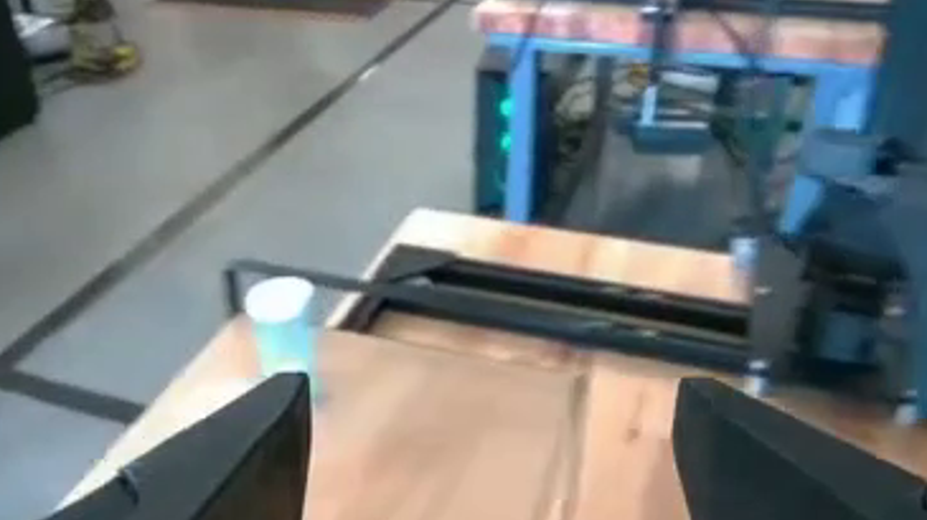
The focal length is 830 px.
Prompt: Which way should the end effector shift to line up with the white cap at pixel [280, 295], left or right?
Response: Left, judging by the image.

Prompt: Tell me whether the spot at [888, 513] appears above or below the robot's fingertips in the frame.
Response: In the frame, the spot at [888, 513] is below the robot's fingertips.

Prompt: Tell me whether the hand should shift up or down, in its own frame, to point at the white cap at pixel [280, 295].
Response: It's down.

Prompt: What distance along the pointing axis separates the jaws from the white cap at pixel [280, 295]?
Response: Close to 10.1 in.

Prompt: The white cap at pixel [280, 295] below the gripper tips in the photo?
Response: No.

